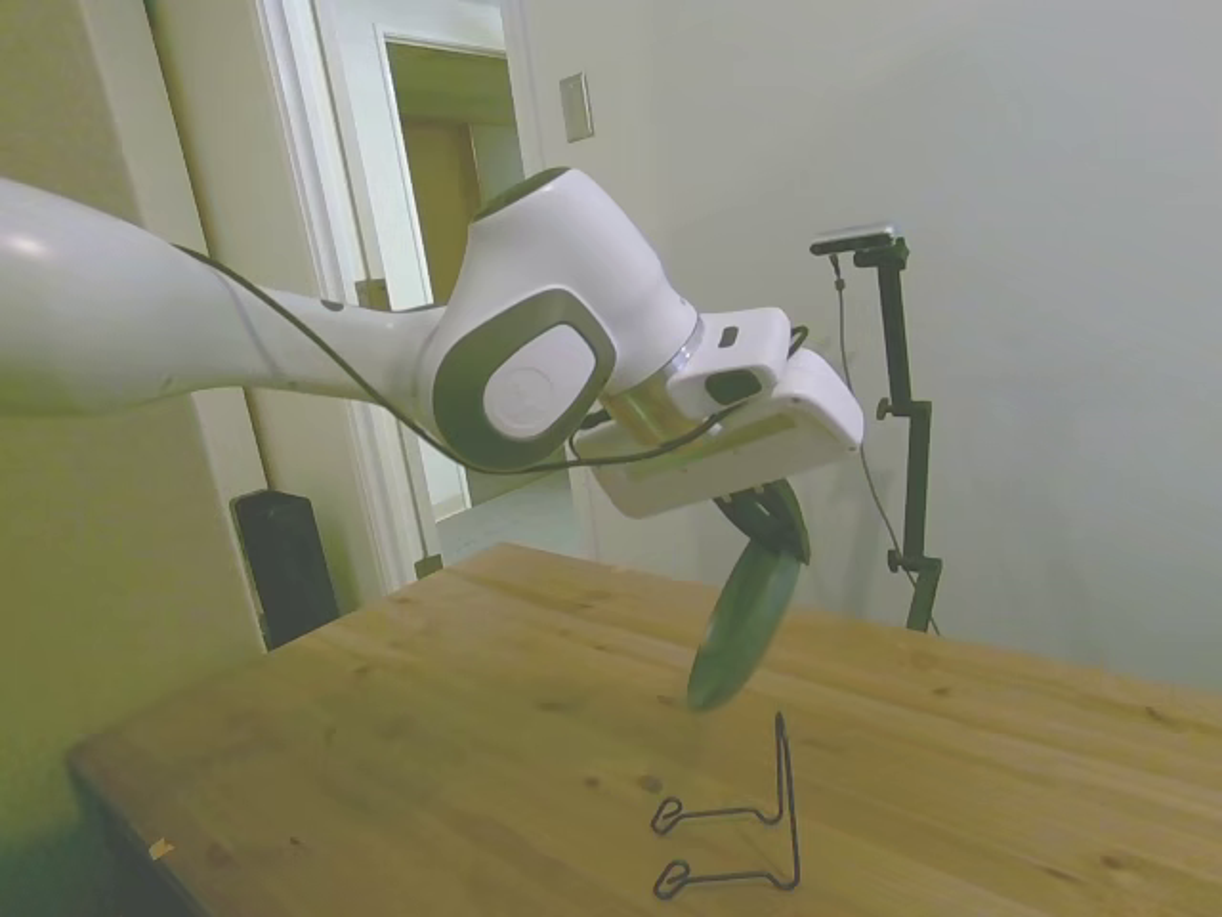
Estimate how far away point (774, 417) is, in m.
0.484
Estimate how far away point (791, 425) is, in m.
0.481
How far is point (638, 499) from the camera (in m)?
0.572
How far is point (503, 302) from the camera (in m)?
0.415
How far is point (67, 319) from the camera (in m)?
0.321
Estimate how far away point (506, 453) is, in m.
0.421
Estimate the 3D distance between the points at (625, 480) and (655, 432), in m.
0.087
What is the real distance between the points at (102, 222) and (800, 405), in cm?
37.7
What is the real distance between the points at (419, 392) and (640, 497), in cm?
20.2
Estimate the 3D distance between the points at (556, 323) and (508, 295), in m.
0.032
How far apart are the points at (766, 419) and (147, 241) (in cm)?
35.6
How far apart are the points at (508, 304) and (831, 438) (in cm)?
21.9
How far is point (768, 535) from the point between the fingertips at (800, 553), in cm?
3.9
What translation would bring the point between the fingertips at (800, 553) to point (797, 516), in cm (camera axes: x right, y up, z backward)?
-0.9, 3.0, 2.3
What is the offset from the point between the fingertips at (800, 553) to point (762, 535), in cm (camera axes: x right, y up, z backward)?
-3.4, 1.5, 1.8
